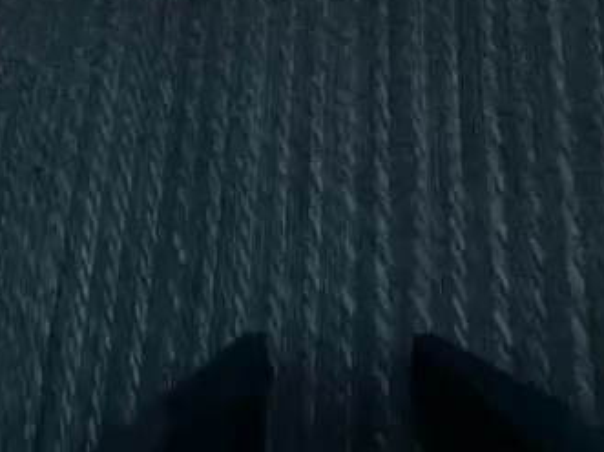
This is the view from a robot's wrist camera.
Prompt: Compare the surface at (362, 119) with the surface at (426, 358): which one is closer to the camera? Answer in a sentence.
Response: Between the surface at (426, 358) and the surface at (362, 119), the nearer to the camera turns out to be the surface at (426, 358).

Prompt: Depth to the surface at (35, 305), please. Answer in a sentence.
Response: The estimated depth of the surface at (35, 305) from the camera is 13.2 cm.

Prompt: Estimate how far from the lens the surface at (482, 268) is. Answer in a sentence.
Response: The surface at (482, 268) appears at a camera distance of 11.5 cm.

Prompt: Tell which is farther away: the surface at (276, 39) or the surface at (520, 259). Answer in a sentence.
Response: Depth comparison of the surface at (276, 39) and the surface at (520, 259): the farther is the surface at (276, 39).

Prompt: What depth would a depth sensor at the camera report for the surface at (595, 281)? Answer in a sentence.
Response: Relative to the camera, the surface at (595, 281) sits at a depth of 11.0 cm.

Prompt: The surface at (276, 39) and the surface at (482, 268): distance? Answer in a sentence.
Response: The 3D distance between the surface at (276, 39) and the surface at (482, 268) comes to 7.1 cm.

